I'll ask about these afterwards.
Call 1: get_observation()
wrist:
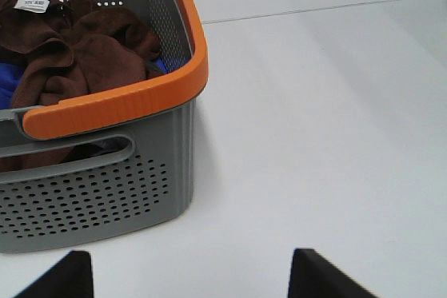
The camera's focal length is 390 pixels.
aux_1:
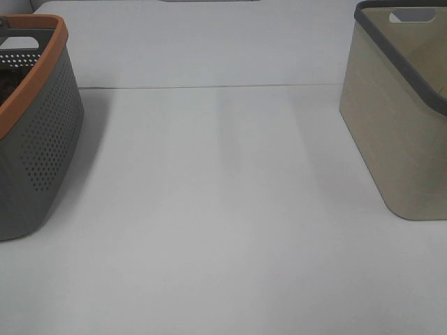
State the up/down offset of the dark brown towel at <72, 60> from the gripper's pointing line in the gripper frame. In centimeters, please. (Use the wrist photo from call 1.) up: 3.4 centimetres
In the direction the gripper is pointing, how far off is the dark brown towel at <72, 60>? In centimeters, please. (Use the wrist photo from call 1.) ~36.3 centimetres
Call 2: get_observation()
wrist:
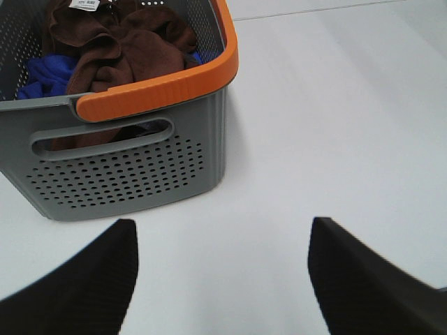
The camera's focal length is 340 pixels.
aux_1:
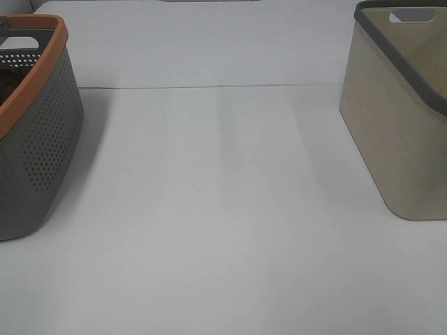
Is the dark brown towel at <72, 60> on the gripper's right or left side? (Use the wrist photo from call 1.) left
